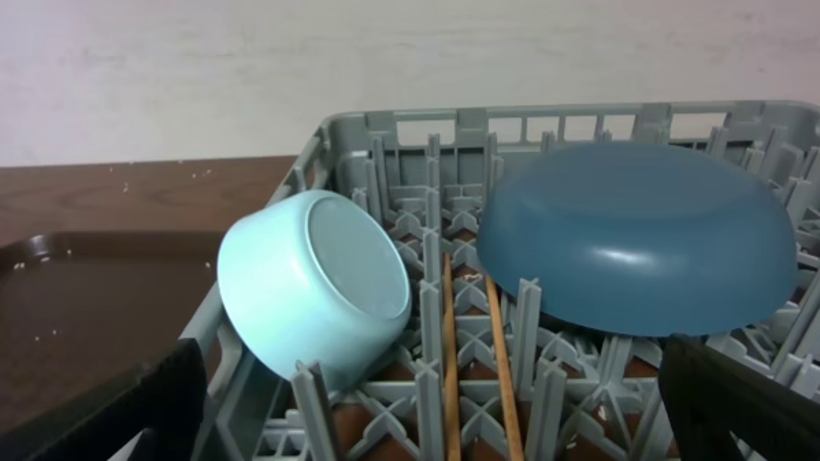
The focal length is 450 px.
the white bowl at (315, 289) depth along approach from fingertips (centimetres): 10.9
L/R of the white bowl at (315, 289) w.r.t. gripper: left
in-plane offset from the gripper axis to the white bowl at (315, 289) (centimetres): left: 5.8, down: 5.3
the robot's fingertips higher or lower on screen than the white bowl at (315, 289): lower
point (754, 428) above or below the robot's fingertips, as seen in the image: below
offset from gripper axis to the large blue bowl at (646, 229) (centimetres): right: 11.3, down: 3.5
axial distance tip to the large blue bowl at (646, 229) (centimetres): 14.1
